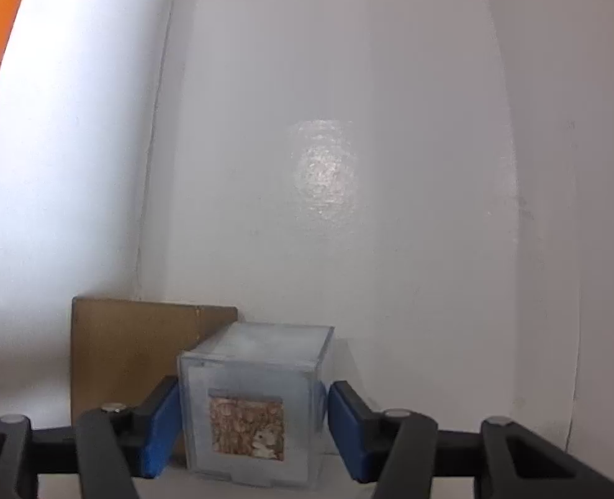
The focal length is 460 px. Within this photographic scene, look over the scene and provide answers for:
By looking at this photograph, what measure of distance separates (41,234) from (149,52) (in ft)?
0.40

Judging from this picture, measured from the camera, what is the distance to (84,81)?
177mm

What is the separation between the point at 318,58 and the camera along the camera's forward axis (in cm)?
21.6

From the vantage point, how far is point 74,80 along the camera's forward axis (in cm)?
17.1

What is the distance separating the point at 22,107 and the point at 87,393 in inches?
4.69

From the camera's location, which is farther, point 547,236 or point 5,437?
point 547,236

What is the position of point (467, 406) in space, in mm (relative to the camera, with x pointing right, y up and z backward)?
(68, -64, -177)

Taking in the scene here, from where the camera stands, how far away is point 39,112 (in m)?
0.15

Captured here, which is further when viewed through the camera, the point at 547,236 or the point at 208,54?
the point at 208,54

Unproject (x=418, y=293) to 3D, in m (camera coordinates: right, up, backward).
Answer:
(0.047, -0.018, -0.191)

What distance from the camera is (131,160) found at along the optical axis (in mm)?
215

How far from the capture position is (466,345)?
7.16 inches

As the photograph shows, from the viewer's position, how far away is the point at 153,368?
16.6 cm

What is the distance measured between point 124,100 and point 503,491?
8.62 inches

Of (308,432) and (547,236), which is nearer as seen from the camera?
(308,432)

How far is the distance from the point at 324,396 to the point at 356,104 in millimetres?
137

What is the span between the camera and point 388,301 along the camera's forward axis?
19.2cm

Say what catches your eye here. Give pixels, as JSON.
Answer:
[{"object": "clear cube", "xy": [256, 403]}]
